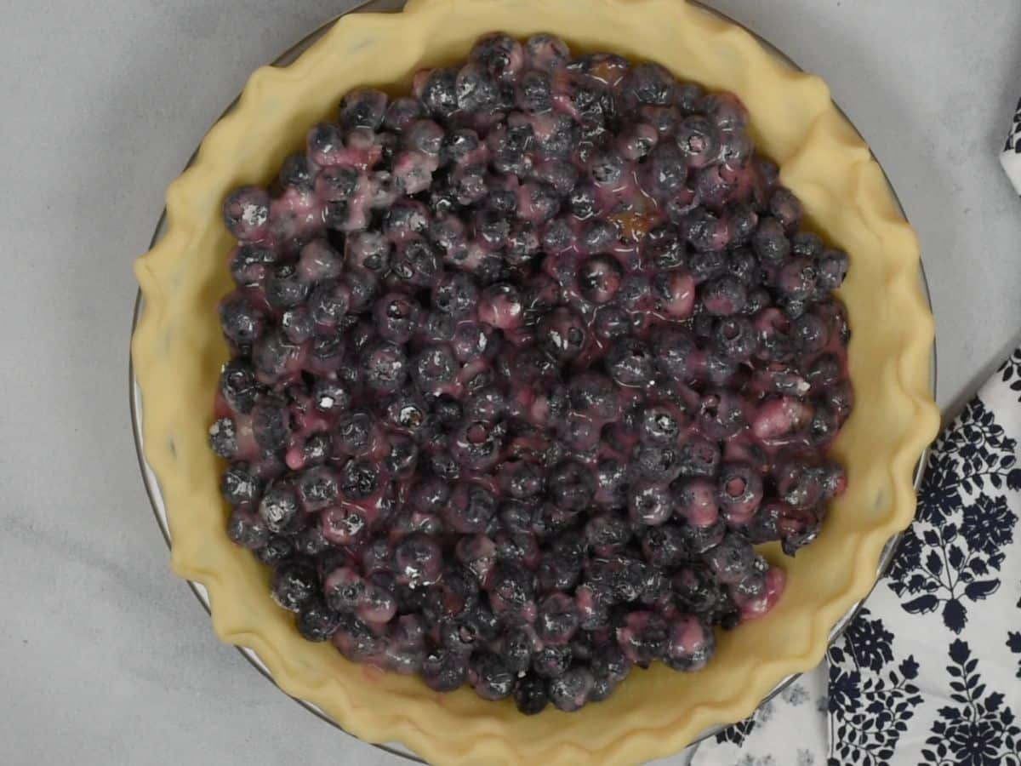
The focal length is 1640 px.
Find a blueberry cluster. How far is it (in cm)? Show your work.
Location: (526, 376)
Edge pixels: (444, 688), (613, 60)
Apparent size = √((613 - 444)² + (688 - 60)²) = 650 px
Actual size ≈ 19.6 cm
Distance from the camera = focal length · actual size / apparent size = 1640 · 19.6 / 650 = 49.5 cm
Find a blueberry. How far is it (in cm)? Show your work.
Location: (739, 491)
Edge pixels: (738, 524), (739, 463)
Apparent size = √((739 - 738)² + (524 - 463)²) = 61 px
Actual size ≈ 1.8 cm
Distance from the camera = focal length · actual size / apparent size = 1640 · 1.8 / 61 = 48.4 cm
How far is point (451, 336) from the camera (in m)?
0.488
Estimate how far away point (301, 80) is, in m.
0.483
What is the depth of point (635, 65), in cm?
50.5
